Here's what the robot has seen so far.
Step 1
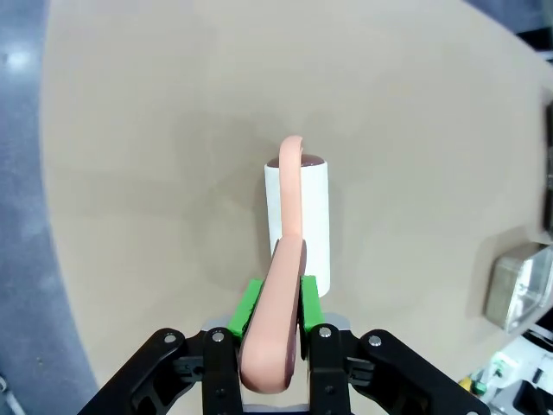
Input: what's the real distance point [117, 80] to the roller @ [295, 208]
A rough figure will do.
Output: Approximately 6in.
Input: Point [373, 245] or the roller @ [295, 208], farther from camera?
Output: Point [373, 245].
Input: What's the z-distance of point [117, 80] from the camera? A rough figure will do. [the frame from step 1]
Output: Approximately 8in.
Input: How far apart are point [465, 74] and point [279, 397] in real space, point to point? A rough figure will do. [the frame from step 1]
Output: Approximately 17in.
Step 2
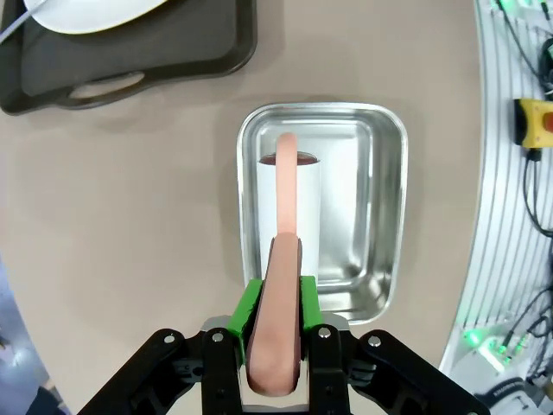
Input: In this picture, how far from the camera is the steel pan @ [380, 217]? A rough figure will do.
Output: Approximately 11in.
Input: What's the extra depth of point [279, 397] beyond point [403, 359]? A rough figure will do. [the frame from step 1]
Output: Approximately 8in.
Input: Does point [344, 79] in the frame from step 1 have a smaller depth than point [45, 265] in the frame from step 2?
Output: Yes.
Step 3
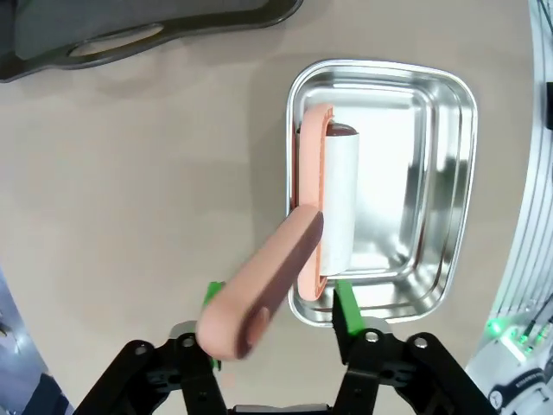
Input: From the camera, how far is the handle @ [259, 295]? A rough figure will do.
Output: Approximately 5in.
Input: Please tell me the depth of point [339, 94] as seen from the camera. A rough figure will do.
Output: Approximately 9in.
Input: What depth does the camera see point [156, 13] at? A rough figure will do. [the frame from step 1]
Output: Approximately 8in.
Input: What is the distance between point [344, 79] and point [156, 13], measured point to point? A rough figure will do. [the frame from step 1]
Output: Approximately 7in.
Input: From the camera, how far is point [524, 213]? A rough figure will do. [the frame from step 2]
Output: Approximately 18in.
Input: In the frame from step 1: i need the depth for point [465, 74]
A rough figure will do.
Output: Approximately 12in.
